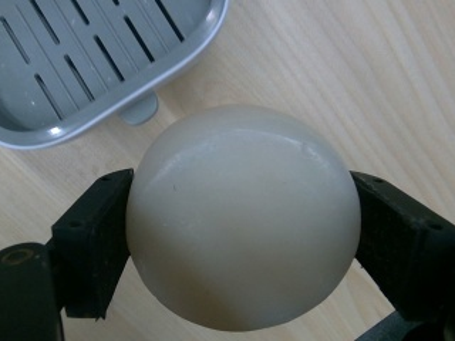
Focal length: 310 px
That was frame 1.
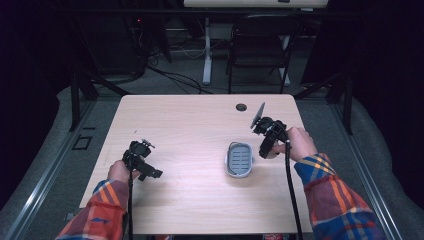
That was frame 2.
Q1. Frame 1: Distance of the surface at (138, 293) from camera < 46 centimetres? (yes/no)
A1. Yes.

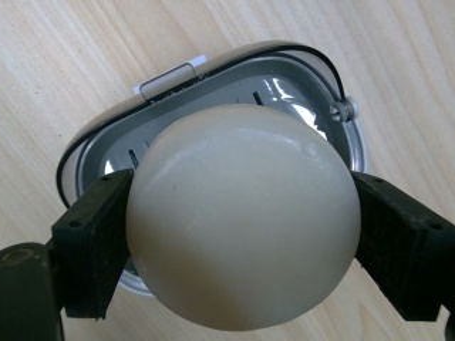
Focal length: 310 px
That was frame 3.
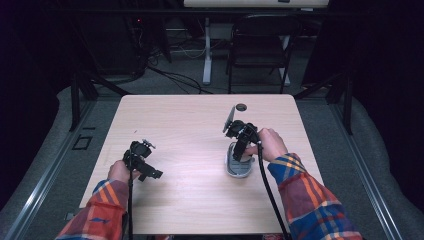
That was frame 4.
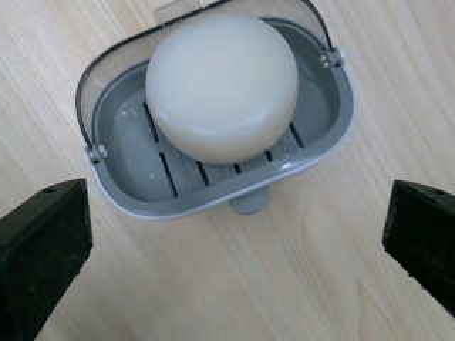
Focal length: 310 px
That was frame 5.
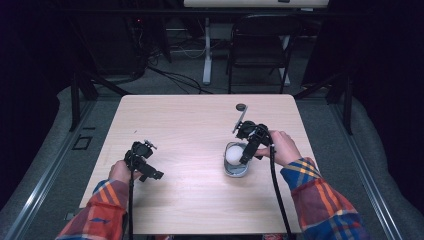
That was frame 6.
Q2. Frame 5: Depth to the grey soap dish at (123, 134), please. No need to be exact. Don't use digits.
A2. Sixteen centimetres.

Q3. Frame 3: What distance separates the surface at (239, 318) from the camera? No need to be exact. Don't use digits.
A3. Eight centimetres.

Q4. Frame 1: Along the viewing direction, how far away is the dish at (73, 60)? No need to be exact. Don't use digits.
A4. Fifteen centimetres.

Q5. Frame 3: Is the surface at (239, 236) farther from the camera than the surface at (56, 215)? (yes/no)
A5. No.

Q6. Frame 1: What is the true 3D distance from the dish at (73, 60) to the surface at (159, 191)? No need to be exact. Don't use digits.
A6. Eleven centimetres.

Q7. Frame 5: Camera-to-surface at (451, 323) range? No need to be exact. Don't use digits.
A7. Twenty-three centimetres.

